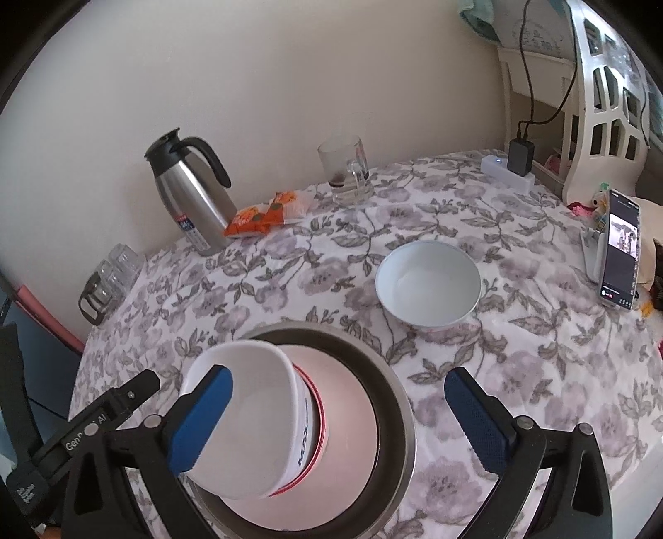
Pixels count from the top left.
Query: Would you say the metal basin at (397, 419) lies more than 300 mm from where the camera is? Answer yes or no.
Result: No
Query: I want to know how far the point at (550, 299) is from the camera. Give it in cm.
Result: 24.1 cm
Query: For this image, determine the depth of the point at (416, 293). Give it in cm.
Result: 28.7 cm
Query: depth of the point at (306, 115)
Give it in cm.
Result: 45.2 cm
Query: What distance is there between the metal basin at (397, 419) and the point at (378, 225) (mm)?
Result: 307 mm
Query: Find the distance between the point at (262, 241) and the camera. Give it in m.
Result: 0.469 m
